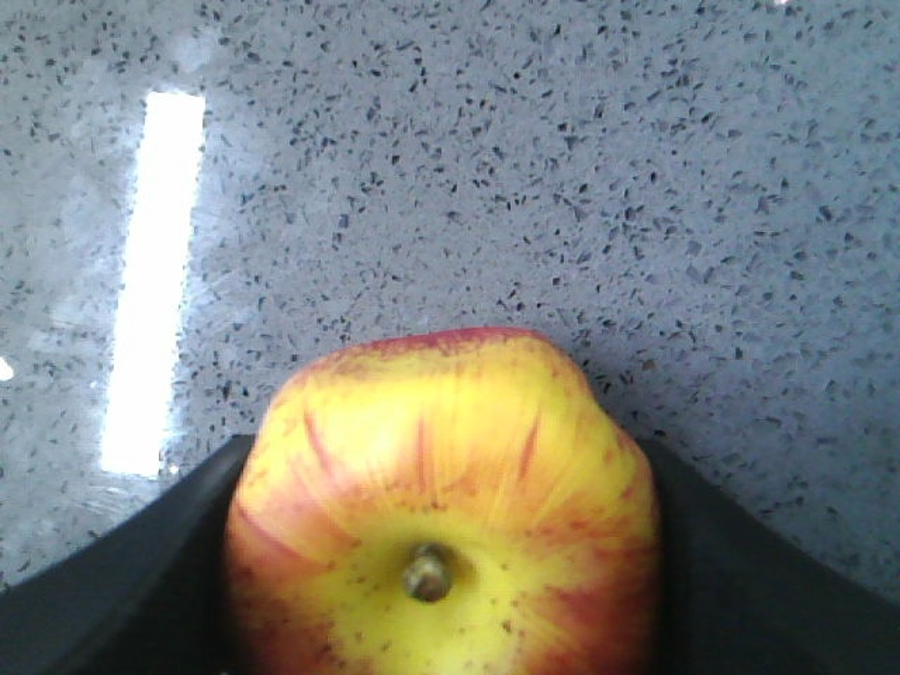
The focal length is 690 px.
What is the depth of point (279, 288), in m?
0.166
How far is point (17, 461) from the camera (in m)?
0.168
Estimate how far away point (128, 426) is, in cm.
16.7
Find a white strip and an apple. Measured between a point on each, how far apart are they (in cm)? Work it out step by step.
White strip: pixel (148, 317), depth ≈ 16.8 cm
Apple: pixel (442, 513), depth ≈ 8.7 cm
Offset in the image plane ≈ 7.6 cm
Depth offset = 16.8 - 8.7 = 8.1 cm
Total distance = √(offset in the image plane² + depth offset²) = √(7.6² + 8.1²) = 11.1 cm
